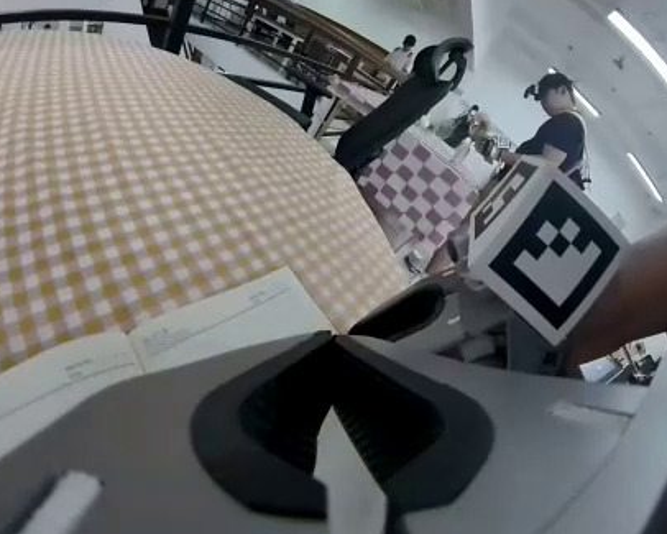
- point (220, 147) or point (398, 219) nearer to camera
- point (220, 147)
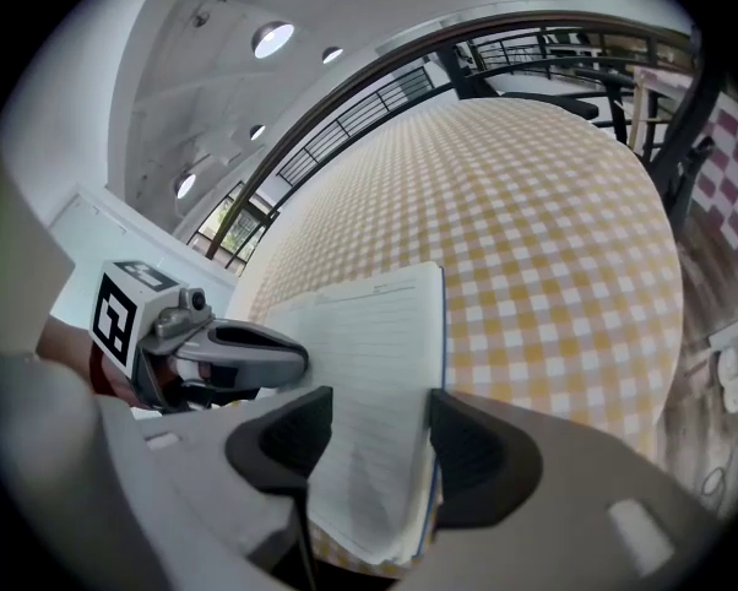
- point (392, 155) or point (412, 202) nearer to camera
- point (412, 202)
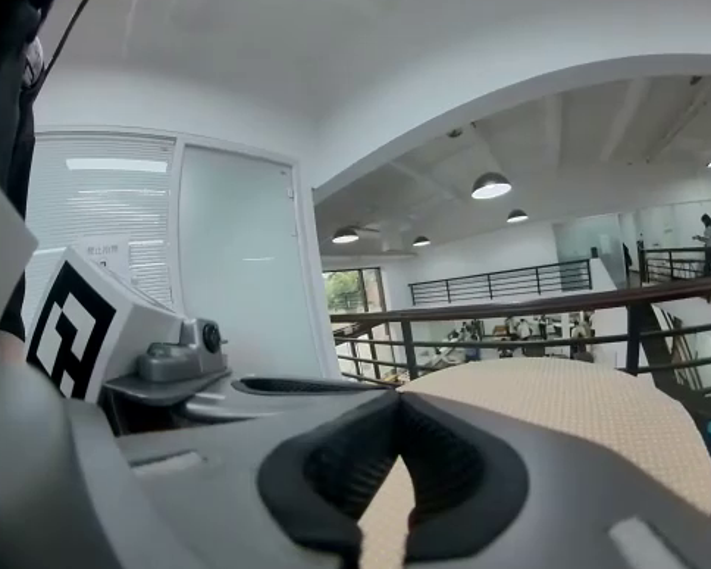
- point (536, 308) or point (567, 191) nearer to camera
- point (536, 308)
